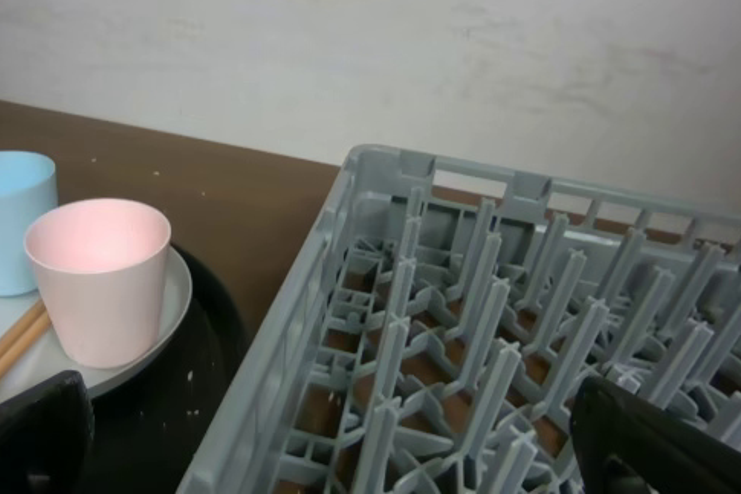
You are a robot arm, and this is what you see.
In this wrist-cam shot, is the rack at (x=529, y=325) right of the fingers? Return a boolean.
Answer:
true
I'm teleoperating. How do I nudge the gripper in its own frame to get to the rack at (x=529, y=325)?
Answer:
right 6.3 inches, down 6.6 inches, forward 9.8 inches
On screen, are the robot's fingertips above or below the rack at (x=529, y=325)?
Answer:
below
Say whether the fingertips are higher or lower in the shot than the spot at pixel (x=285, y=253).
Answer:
lower
